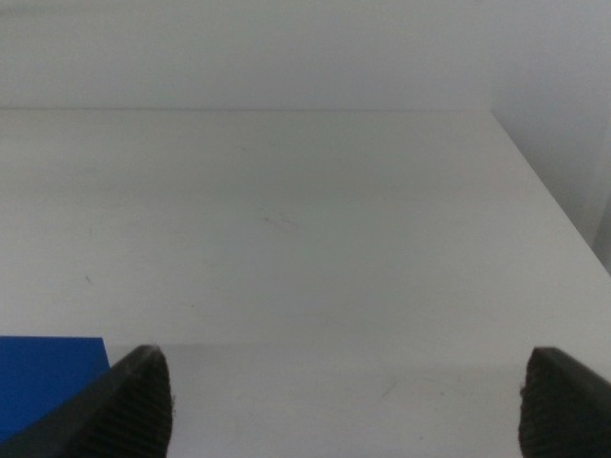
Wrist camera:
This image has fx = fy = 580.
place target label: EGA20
Query: Compute the norm of the vector from pixel [527, 180] to the point at [14, 386]. Give it in mm. Reply in plain English.
Result: Roughly 422 millimeters in a straight line.
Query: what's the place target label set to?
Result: The place target label is EGA20.
Query: which one closer to camera, pixel [541, 298] or pixel [268, 378]? Reply in plain English.
Result: Pixel [268, 378] is closest.
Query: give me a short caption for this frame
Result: A gripper's view of a nearly bare white surface with a blue patch in the corner.
Query: Need the closer of pixel [597, 224] and pixel [527, 180] to the camera. Reply in plain English.
Result: Looks like pixel [527, 180].
Query: what depth is the point at [14, 386] at
Give it in mm. Reply in plain English.
Result: Its depth is about 243 millimeters.
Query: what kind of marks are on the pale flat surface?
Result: Faint scuffs and small scratches
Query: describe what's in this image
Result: A mostly empty pale surface with light walls behind and to the right, a flat blue shape at the lower left, and two dark gripper fingers at the bottom corners.
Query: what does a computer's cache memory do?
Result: It keeps frequently used data close to the processor so it can be accessed faster.
